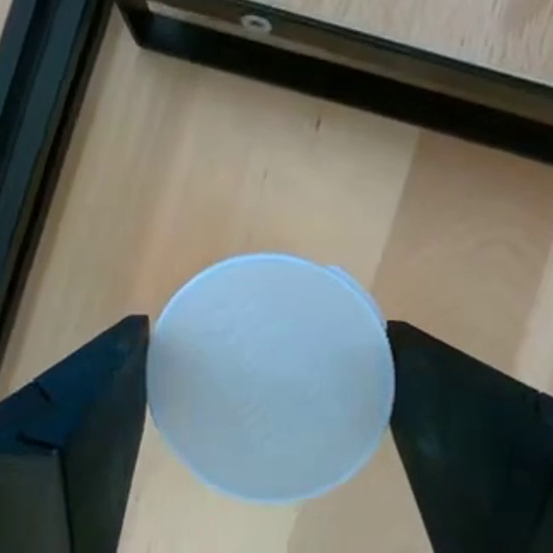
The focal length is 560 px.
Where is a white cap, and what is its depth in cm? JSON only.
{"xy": [269, 374], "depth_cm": 9.6}
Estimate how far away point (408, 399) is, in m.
0.088
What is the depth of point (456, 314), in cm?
15.5
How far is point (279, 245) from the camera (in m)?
0.154
